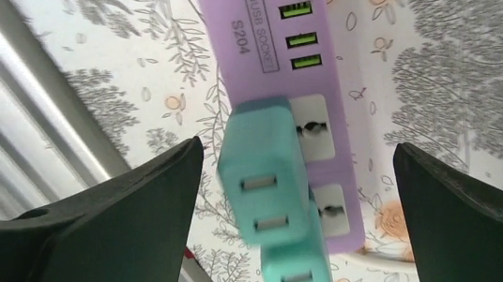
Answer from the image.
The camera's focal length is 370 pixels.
| the purple socket at (267, 18) approach depth from fingertips | 0.036 m |
| the purple socket at (267, 18) horizontal side vs hand | Left |
| the teal plug at (266, 183) L/R of the jaws | Left |
